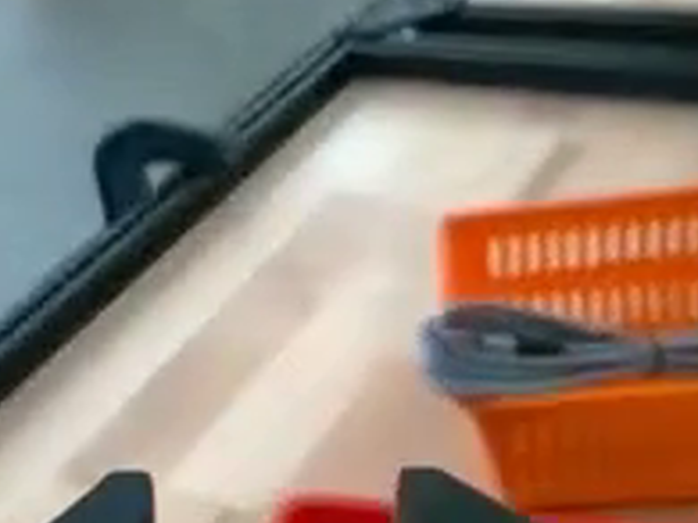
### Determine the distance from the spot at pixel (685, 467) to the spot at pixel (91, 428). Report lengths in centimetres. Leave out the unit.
22.0

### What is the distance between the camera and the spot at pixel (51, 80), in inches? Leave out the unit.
114.3

